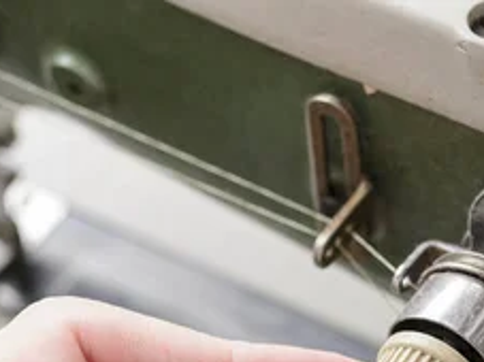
the depth at the surface at 3,28, in inches? No need to be exact. Just the number. 19
Would you say the surface at 348,307 or the surface at 440,18 is farther from the camera? surface at 348,307
please estimate depth for the metal bracket at 331,179
Answer in inches. No need to be exact. Just the number. 18
The surface at 348,307 and the metal bracket at 331,179: distance, in inches? No need to be exact. Just the number. 8
distance camera the surface at 239,11
Answer in inches. No need to be exact. Just the number. 17
